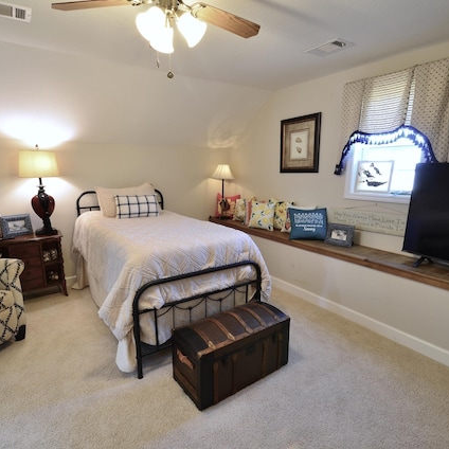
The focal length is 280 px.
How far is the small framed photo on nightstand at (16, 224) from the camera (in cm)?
297.3
